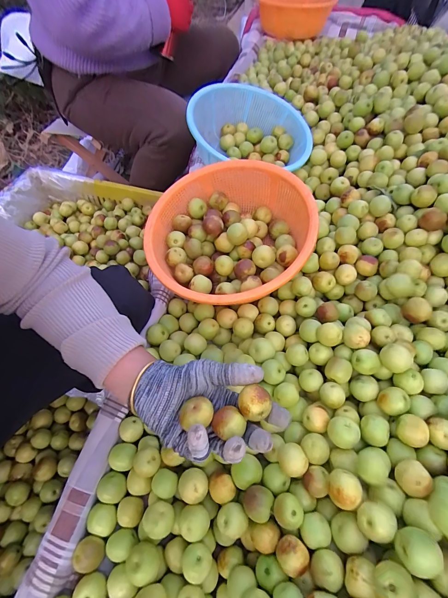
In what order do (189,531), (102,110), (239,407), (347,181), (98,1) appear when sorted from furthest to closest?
(102,110) > (98,1) > (347,181) > (189,531) > (239,407)

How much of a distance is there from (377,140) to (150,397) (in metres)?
0.649

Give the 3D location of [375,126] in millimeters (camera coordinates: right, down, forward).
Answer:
(307, -348, 603)

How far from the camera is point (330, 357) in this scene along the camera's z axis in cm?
39.8

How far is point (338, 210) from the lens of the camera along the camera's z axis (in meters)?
0.545

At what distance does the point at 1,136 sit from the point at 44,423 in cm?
165.8

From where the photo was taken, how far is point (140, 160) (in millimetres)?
915

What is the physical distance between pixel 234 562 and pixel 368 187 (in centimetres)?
61.0

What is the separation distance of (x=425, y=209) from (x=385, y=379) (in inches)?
11.29

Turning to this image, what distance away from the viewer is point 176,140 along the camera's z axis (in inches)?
30.38

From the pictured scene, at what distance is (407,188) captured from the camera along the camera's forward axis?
50.5cm

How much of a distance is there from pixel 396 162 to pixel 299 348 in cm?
44.3

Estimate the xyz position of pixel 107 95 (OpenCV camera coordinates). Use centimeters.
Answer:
(-32.8, -57.4, 84.2)

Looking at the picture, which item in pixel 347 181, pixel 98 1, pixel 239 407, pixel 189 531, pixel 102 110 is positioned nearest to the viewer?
pixel 239 407

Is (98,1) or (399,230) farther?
(98,1)

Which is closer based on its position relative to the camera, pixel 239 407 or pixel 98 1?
pixel 239 407

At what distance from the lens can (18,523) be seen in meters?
0.487

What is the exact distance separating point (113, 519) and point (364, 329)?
1.276 ft

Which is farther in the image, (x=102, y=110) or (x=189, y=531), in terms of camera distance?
(x=102, y=110)

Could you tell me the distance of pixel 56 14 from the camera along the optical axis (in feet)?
2.230

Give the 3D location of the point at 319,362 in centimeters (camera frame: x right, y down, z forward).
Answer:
(13.1, 8.7, 41.0)

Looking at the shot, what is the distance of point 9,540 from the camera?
46.9 cm

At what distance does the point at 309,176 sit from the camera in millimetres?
639
